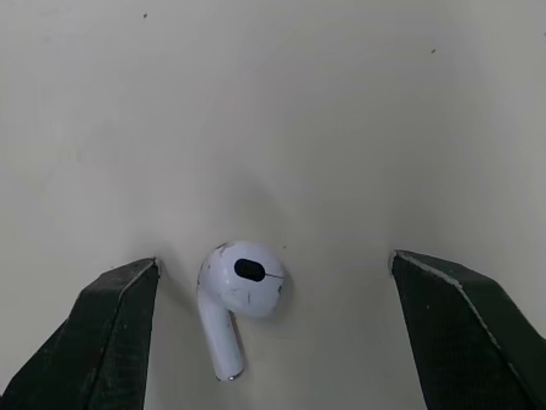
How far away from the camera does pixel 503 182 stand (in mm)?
106

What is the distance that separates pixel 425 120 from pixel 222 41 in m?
0.045

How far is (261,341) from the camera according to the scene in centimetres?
10.3

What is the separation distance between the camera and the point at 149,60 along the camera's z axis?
0.322 feet

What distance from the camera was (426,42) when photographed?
0.103 m

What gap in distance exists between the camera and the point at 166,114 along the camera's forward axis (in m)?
0.099

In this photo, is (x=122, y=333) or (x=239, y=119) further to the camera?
(x=239, y=119)

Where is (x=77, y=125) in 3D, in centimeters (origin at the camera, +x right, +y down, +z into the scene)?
(-4.1, -1.7, 9.8)

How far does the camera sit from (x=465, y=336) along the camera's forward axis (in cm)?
7.4

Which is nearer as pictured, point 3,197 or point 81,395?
point 81,395

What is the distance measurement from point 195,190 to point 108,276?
25 mm

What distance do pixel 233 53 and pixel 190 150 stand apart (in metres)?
0.022

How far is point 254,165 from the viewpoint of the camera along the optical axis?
3.98 inches

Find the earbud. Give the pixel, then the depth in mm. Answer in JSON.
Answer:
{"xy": [244, 286], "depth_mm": 98}

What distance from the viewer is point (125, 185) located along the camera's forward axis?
9.9 centimetres

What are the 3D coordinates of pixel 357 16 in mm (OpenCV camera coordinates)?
(17, -39, 101)

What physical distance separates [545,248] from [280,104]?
0.066 metres
